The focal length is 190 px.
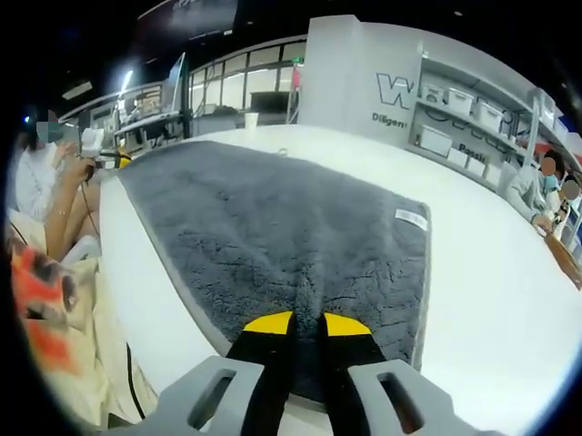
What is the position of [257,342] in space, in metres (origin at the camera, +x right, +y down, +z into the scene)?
(-0.020, 0.054, 0.075)

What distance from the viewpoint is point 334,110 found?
239.0cm

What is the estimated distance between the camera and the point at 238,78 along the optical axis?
10.931ft

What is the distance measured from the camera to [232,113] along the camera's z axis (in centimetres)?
215.4

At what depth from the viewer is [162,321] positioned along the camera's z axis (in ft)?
0.336

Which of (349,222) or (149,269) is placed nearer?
(149,269)

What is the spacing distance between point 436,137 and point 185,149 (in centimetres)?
228.9

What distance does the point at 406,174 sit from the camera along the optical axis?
0.464m

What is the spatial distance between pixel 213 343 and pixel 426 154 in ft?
7.567

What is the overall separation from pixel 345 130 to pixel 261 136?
2.232 metres

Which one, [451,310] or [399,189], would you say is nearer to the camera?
[451,310]

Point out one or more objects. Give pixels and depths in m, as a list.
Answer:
- small white label [411,219]: 0.240 m

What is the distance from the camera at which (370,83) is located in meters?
1.952

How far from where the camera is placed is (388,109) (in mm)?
2028

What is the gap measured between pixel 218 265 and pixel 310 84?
3.031 metres

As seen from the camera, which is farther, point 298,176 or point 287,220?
point 298,176

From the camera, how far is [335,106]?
7.722ft

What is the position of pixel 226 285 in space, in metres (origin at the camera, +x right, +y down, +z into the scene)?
(-0.056, 0.045, 0.133)
